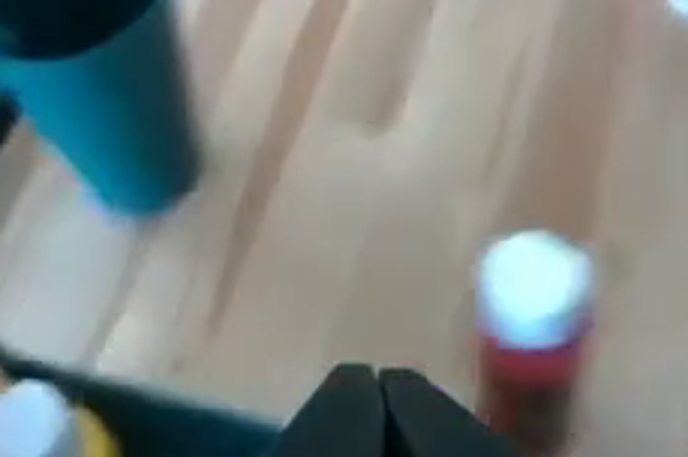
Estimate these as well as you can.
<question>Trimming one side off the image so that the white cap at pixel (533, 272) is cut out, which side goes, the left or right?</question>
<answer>right</answer>
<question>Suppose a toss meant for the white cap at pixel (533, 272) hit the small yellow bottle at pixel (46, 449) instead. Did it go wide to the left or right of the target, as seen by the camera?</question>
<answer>left</answer>
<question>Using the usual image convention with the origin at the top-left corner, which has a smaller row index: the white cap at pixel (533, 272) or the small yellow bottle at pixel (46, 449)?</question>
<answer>the white cap</answer>
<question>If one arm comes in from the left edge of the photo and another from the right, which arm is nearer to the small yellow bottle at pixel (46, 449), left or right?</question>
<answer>left</answer>
